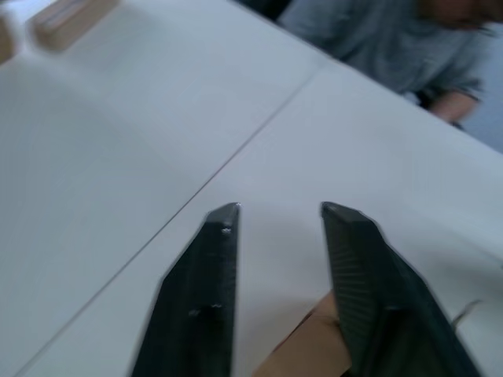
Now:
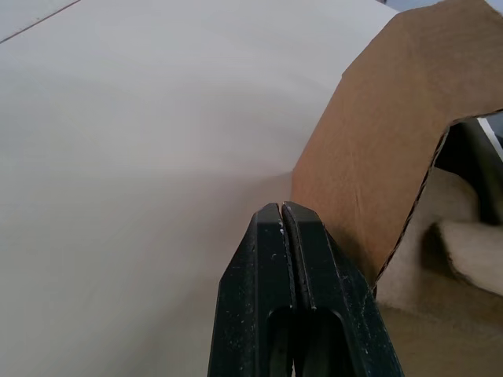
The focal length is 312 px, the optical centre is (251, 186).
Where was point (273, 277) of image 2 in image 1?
on the gripper
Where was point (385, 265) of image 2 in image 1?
on the gripper
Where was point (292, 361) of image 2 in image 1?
out of view
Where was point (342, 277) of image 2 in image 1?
on the gripper
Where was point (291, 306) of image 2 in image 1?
on the gripper
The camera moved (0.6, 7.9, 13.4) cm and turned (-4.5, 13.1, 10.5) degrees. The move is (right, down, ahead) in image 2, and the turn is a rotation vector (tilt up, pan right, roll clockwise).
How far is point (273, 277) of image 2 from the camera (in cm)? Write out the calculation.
Match in image 1: it moves with the camera, so can't triangulate
Estimated depth ≈ 6.1 cm
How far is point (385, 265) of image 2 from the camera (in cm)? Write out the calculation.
Match in image 1: it moves with the camera, so can't triangulate
Estimated depth ≈ 7.0 cm
